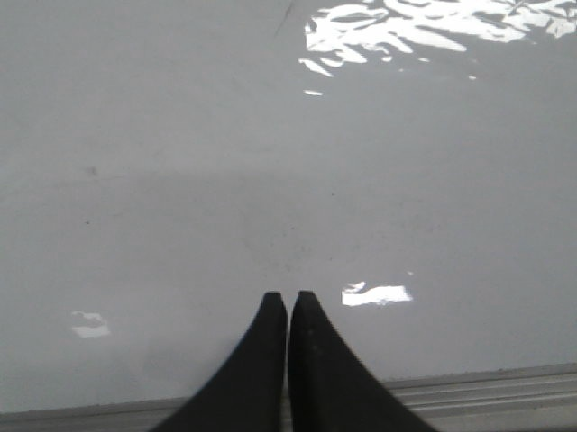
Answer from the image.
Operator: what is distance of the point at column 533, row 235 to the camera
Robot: about 6.0 inches
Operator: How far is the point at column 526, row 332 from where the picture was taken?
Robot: about 5.9 inches
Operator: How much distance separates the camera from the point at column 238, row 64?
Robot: about 6.5 inches
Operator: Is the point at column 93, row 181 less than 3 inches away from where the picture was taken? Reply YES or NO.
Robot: NO
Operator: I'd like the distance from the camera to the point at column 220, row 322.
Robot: about 6.2 inches
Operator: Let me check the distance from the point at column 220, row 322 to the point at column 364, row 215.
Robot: about 2.5 inches
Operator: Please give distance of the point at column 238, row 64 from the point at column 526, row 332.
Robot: about 5.4 inches
